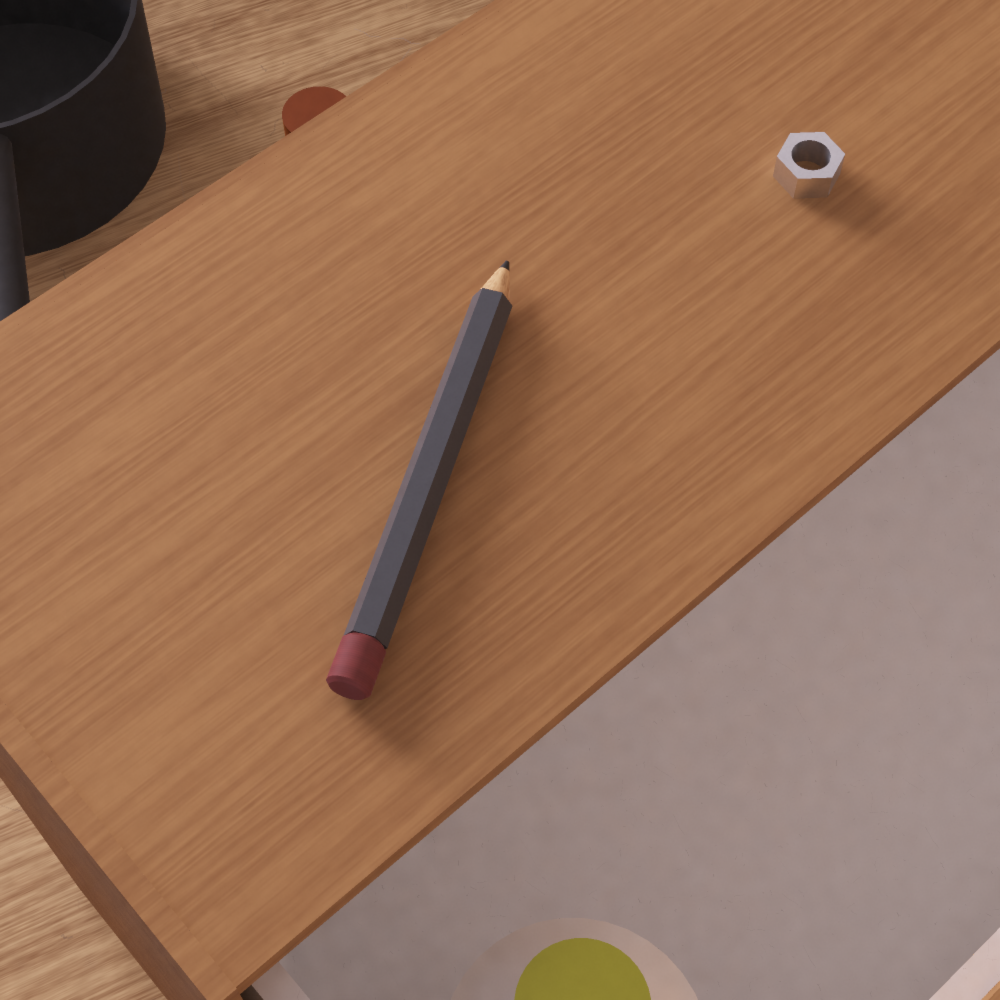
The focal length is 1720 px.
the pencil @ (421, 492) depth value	41 centimeters.
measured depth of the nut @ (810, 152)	47 centimeters.
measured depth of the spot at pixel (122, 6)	91 centimeters.
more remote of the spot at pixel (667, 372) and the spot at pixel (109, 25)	The spot at pixel (109, 25).
